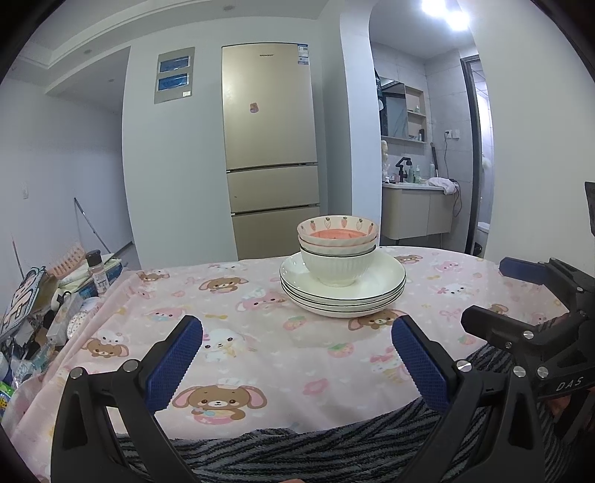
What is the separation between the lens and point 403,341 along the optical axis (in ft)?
0.315

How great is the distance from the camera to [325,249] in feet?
0.990

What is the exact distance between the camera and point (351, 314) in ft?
0.944

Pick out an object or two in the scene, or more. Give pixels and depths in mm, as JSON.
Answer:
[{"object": "pink cartoon-print cloth", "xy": [260, 334], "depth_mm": 292}]

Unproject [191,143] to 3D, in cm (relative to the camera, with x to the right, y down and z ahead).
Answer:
(-81.8, -82.4, 149.0)

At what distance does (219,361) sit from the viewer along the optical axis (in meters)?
0.241

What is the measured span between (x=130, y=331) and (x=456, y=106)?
260.9 cm

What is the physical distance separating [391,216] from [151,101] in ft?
7.047

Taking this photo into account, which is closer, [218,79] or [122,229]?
[218,79]

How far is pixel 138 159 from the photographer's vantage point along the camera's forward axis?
140.2 cm

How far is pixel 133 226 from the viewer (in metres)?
1.571

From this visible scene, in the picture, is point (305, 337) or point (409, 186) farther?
point (409, 186)

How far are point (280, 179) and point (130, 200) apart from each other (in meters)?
1.310

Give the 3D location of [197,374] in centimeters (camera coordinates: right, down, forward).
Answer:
(-11.5, 14.3, 21.7)

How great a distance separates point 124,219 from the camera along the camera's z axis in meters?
2.898

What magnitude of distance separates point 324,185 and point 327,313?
169.9 cm

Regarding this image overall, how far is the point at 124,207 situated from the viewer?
9.490 feet

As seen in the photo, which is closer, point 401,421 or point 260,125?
point 401,421
